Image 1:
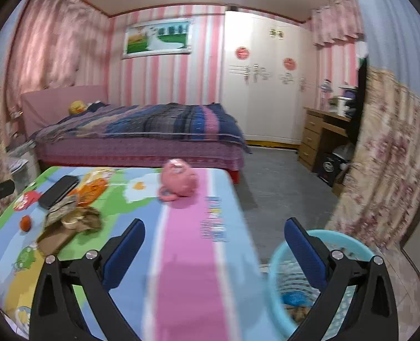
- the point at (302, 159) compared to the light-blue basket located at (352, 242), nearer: the light-blue basket located at (352, 242)
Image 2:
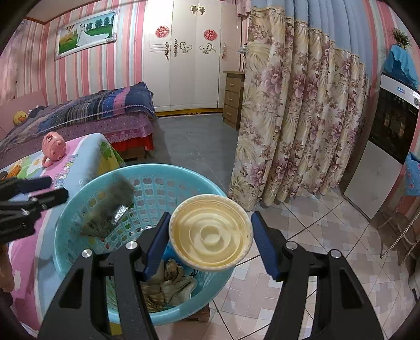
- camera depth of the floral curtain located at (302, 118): 58.2 cm
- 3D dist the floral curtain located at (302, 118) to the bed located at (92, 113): 126.6 cm
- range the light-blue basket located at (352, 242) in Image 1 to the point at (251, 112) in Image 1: 238.7 cm
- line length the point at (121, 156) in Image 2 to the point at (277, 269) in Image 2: 130.1 cm
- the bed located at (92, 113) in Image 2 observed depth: 85.8 cm
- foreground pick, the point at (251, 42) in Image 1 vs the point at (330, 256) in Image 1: the point at (330, 256) in Image 1
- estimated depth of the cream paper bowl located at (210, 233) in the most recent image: 10.7 cm
